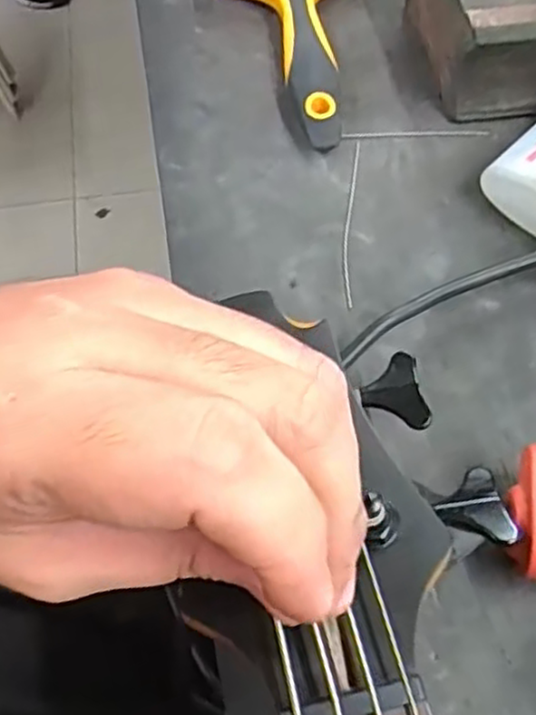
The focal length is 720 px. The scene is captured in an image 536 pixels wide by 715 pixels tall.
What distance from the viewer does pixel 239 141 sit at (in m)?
0.377

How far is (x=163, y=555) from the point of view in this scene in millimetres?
177

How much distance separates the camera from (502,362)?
1.021 ft

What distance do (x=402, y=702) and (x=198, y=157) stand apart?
27.9 cm

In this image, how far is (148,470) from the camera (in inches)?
4.92

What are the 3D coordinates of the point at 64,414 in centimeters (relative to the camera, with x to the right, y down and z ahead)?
(-3.7, 1.0, 13.2)

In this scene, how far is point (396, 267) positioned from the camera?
0.337 meters

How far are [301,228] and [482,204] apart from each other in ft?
0.301

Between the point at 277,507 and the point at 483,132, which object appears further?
the point at 483,132

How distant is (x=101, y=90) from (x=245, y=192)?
1472 millimetres

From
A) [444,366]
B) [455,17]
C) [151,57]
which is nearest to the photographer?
[444,366]

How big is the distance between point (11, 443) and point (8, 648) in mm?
355

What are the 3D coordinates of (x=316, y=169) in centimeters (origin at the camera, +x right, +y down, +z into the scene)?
(2.5, -9.6, 36.5)

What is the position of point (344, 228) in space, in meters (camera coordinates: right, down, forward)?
(0.037, -0.062, 0.347)

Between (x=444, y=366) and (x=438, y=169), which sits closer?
(x=444, y=366)

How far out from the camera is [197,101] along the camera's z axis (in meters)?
0.395

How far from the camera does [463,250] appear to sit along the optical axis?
1.120ft

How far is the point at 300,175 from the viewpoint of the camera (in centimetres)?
36.5

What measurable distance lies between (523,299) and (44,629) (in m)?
0.342

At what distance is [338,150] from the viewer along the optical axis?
368mm

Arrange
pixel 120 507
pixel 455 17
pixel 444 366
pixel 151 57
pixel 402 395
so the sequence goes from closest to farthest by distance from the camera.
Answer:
pixel 120 507 → pixel 402 395 → pixel 444 366 → pixel 455 17 → pixel 151 57

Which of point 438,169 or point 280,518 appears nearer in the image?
point 280,518

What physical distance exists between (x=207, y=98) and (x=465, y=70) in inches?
5.48
